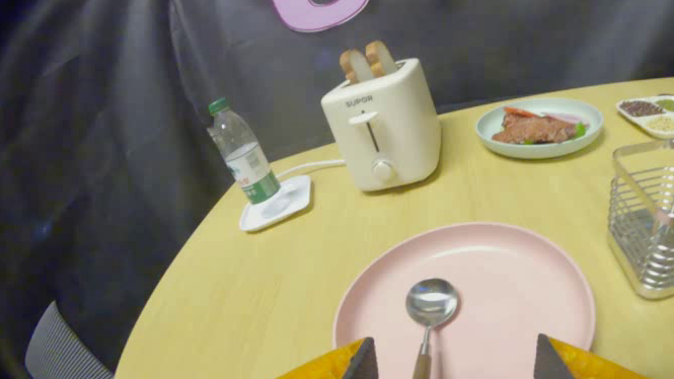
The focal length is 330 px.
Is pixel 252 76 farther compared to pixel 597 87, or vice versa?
pixel 252 76

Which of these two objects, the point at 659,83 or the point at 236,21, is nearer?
the point at 659,83

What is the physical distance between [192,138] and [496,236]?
3.002ft

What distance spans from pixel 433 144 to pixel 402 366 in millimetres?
347

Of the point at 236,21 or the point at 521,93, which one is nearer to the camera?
the point at 521,93

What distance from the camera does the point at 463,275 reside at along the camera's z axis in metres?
0.266

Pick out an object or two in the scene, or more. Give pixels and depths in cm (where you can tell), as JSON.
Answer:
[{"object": "divided condiment tray", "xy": [668, 116], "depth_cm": 30.9}, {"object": "wire cutlery holder", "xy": [665, 226]}, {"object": "white toaster", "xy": [383, 125], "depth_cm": 40.6}, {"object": "spoon", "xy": [422, 363], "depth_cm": 18.9}, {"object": "water bottle", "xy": [242, 152]}, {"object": "pink plate", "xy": [513, 292], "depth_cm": 22.5}]

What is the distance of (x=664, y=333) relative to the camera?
0.123 metres

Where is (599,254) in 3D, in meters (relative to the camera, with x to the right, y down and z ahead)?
(0.225, 0.065, 0.217)

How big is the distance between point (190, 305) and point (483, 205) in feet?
1.461

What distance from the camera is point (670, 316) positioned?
0.130 meters

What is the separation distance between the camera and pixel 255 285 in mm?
406

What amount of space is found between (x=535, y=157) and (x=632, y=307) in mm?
269

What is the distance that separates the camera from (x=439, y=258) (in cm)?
29.3

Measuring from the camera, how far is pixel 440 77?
0.694m

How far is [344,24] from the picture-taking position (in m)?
0.684

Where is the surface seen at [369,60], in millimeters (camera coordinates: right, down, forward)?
(33, -214, 451)

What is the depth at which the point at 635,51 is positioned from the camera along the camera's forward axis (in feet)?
1.534
